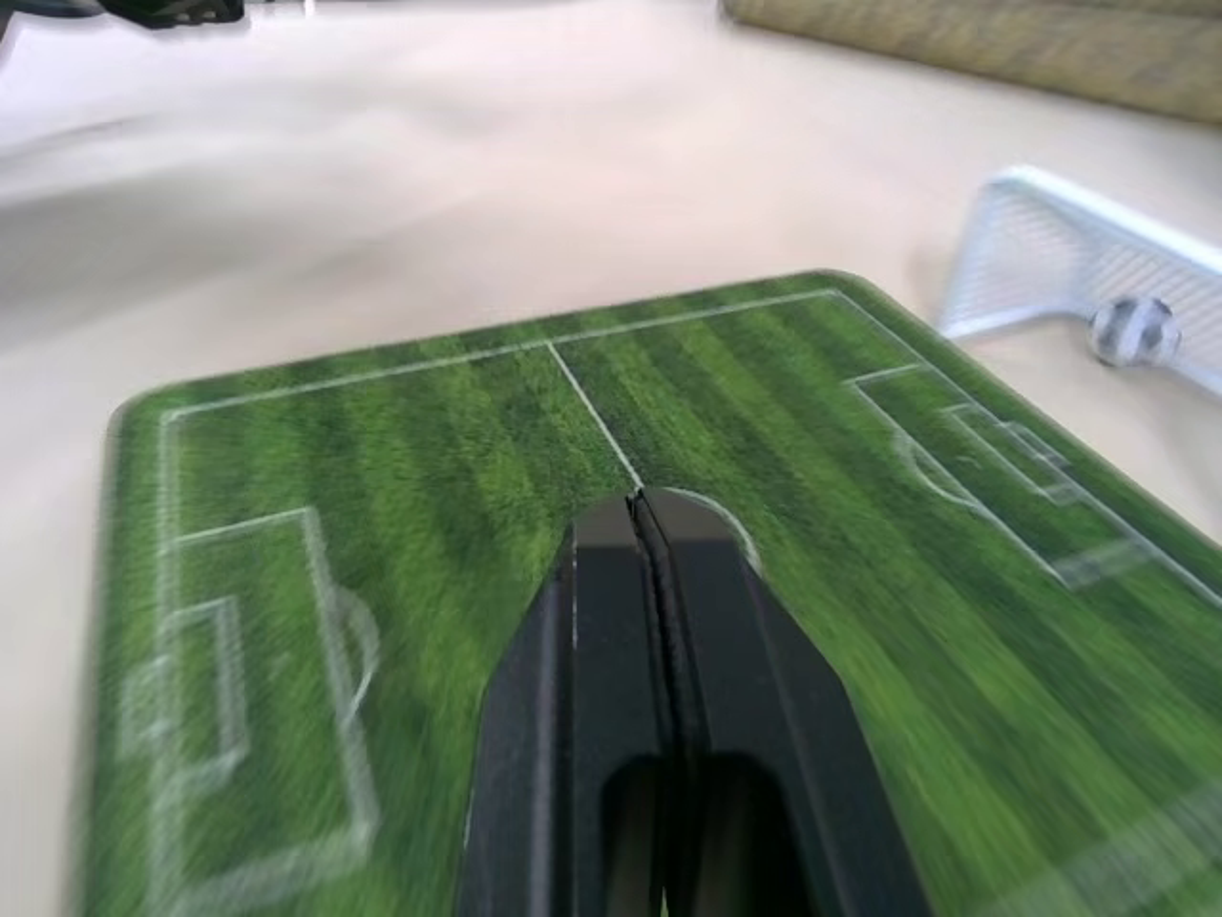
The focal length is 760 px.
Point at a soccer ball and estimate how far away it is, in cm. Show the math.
Pixel: (1135, 331)
Edges: (1135, 297), (1135, 365)
Apparent size = 365 - 297 = 68 px
Real size: about 2.1 cm
Depth = focal length * real size / apparent size = 760 * 2.1 / 68 = 23.5 cm
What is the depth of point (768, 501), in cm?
16.0
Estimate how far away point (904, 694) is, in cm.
12.5
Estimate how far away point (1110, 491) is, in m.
0.169
